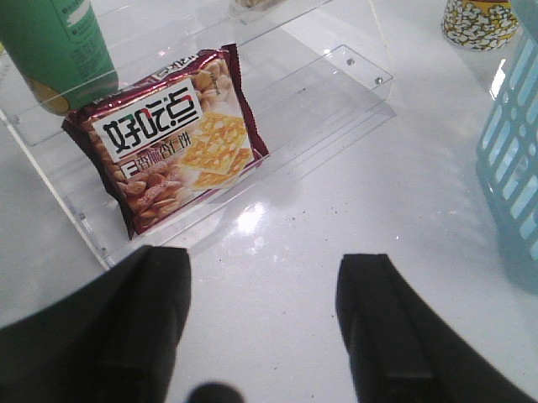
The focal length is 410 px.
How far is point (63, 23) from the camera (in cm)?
27.0
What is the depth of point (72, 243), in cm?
37.2
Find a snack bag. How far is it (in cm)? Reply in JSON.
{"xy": [172, 138], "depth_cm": 32.6}
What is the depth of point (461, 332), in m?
0.324
